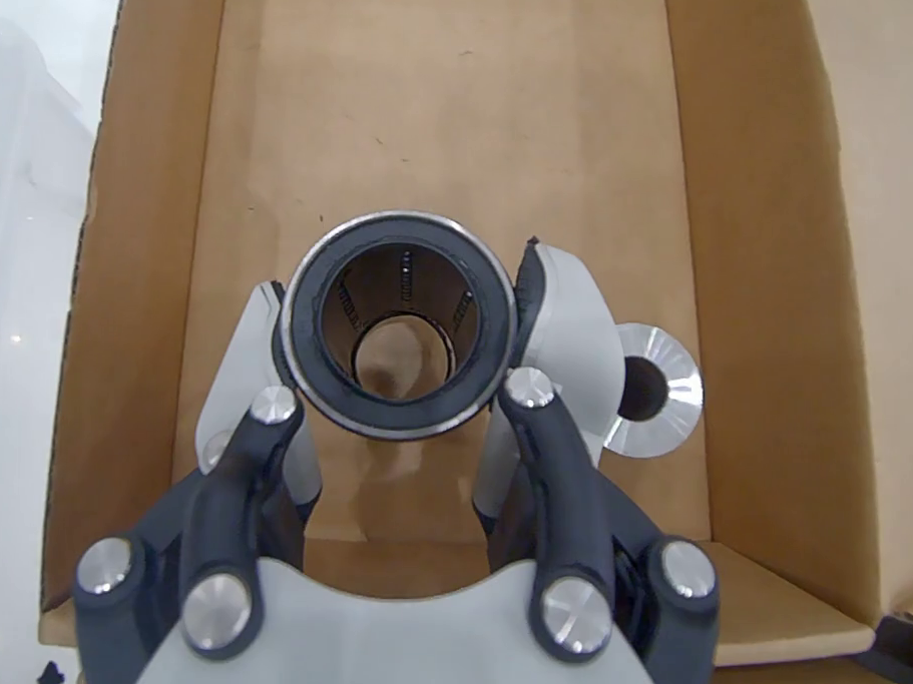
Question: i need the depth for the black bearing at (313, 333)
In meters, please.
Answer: roughly 0.104 meters

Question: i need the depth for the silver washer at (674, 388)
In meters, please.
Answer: roughly 0.134 meters

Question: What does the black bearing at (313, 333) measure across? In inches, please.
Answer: roughly 2.0 inches

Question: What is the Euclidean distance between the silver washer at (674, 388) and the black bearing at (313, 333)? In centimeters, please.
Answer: roughly 10.3 centimeters

